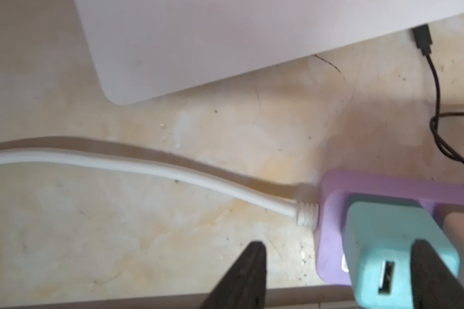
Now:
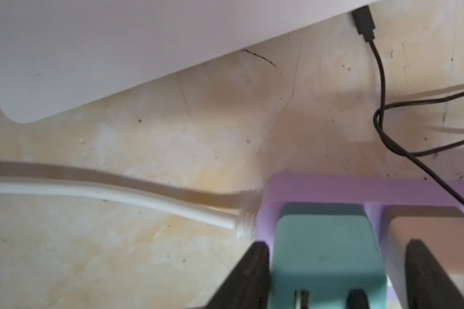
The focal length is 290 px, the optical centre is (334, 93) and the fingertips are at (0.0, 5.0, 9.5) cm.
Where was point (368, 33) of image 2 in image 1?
[426, 47]
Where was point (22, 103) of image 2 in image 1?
[122, 85]
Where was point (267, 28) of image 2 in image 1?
[341, 36]
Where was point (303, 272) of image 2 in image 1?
[391, 246]
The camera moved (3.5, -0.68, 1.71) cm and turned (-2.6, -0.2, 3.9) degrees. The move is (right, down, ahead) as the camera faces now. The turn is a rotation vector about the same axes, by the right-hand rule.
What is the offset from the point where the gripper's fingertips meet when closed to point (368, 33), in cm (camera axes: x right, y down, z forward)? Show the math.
In image 1: (426, 47)
Lens distortion: small
Corrected for the turn = (426, 47) rotated by (2.6, 0.2, -3.9) degrees = (424, 27)
Disparity in x = 424 − 368 = 56 px
Pixels from centre = 424 − 334 = 90 px
Depth = (focal length × move right − pixels from centre × move ahead) ÷ disparity = (290 × 3.5 − 90 × 1.71) ÷ 56 = (1015 − 153.9) ÷ 56 = 861.1 ÷ 56 = 15.4 cm
Right of the camera ≈ 1.8 cm
Down from the camera ≈ -3.0 cm
From the fingertips = (right, down, depth) − fingertips = (1.8, -3.0, 15.4) − (0.0, 5.0, 9.5) = (1.8, -8.0, 5.9) cm
Would closing now pinch that exact spot? no
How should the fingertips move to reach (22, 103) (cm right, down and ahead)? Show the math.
In image 1: (122, 85)
Lens distortion: small
Corrected for the turn = (122, 85) rotated by (2.6, 0.2, -3.9) degrees = (123, 86)
Disparity in x = 123 − 22 = 101 px
Pixels from centre = 123 − 334 = -211 px
Depth = (focal length × move right − pixels from centre × move ahead) ÷ disparity = (290 × 3.5 − (-211) × 1.71) ÷ 101 = (1015 − (-360.81)) ÷ 101 = 1375.81 ÷ 101 = 13.6 cm
Right of the camera = (x − centre x) × depth ÷ focal length = (22 − 334) × 13.6 ÷ 290 = -14.6 cm
Down from the camera = (y − centre y) × depth ÷ focal length = (103 − 93) × 13.6 ÷ 290 = 0.5 cm
From the fingertips = (right, down, depth) − fingertips = (-14.6, 0.5, 13.6) − (0.0, 5.0, 9.5) = (-14.6, -4.5, 4.1) cm
Would closing now pinch that exact spot? no
